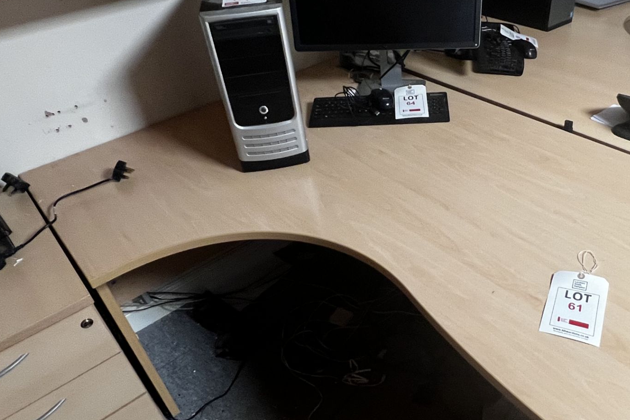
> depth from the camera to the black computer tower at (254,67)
I'd say 1.37 metres.
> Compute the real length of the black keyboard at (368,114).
Roughly 0.38 metres at its longest.
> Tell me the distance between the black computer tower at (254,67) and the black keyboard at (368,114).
Straight line: 0.40 metres.
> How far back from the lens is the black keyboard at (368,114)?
About 1.69 metres.
